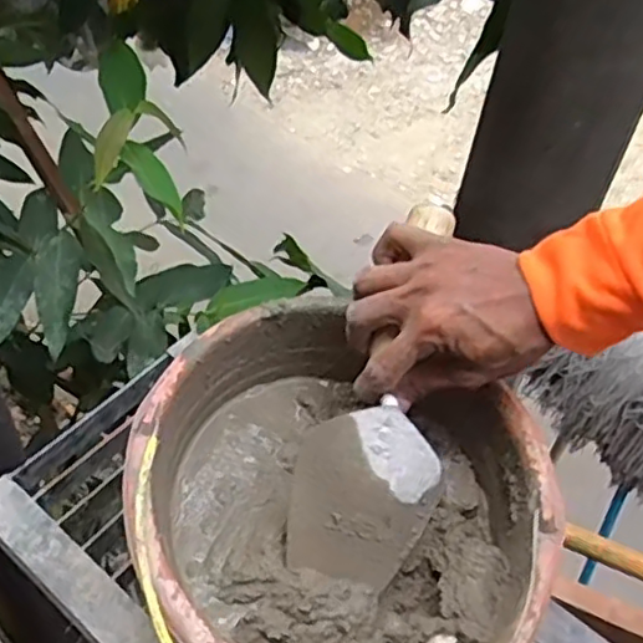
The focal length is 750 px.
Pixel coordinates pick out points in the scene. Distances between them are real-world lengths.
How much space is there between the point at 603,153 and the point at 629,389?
42.6cm

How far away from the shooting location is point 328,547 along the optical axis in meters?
0.473

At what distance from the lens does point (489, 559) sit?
0.495 m

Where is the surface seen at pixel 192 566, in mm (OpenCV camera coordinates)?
(-84, 158, 484)

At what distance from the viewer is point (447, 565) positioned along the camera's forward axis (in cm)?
50.5

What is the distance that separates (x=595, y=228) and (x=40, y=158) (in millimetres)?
1261

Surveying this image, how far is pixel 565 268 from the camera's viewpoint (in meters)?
0.460

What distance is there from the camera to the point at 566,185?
1.236m

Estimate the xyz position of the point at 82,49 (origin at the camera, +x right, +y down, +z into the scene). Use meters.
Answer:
(-0.588, -0.670, 1.781)

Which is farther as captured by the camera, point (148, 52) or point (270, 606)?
point (148, 52)

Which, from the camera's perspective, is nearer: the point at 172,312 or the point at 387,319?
the point at 387,319

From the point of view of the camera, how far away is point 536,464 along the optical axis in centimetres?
49.0

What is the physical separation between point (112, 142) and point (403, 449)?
0.796 m

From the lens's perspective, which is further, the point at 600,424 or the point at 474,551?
the point at 600,424

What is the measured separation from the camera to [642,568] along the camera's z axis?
69.7 cm

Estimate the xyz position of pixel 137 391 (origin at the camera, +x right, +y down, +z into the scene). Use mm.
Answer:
(-182, 69, 730)

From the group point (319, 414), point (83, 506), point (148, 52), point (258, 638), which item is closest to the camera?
point (258, 638)

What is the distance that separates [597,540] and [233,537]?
1.243ft

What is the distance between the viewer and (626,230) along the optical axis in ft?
1.464

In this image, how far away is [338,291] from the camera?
166.8cm

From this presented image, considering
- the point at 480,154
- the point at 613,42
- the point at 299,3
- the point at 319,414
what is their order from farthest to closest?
the point at 299,3, the point at 480,154, the point at 613,42, the point at 319,414

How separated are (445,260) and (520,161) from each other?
2.668ft

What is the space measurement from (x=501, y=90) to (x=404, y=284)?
2.489ft
